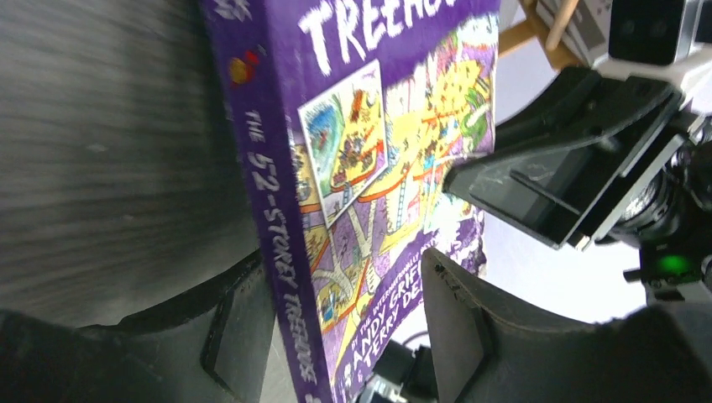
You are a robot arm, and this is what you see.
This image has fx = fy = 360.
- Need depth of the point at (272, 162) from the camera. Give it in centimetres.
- approx. 9.2 centimetres
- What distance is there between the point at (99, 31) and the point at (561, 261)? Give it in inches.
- approx. 33.8 inches
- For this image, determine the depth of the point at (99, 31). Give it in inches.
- approx. 2.9 inches
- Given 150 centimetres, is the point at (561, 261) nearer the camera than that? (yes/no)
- yes
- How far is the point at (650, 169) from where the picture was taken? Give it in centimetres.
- approx. 19.9 centimetres
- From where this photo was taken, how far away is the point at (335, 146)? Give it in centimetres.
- approx. 10.4 centimetres
